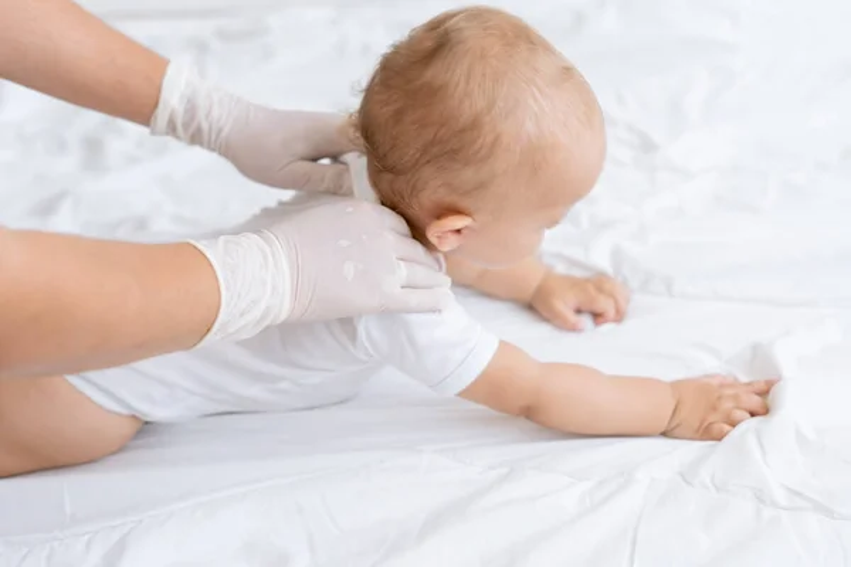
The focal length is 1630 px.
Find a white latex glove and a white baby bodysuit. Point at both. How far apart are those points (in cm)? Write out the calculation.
White latex glove: at (321, 268), depth ≈ 95.3 cm
White baby bodysuit: at (298, 362), depth ≈ 105.9 cm
Difference across the image ≈ 6.4 cm
Depth difference = 105.9 - 95.3 = 10.6 cm
Distance = sqrt(difference across the image^2 + depth difference^2) = sqrt(6.4^2 + 10.6^2) = 12.4 cm
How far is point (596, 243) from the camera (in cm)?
122.2
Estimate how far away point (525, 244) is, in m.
1.001
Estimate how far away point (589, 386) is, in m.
1.044
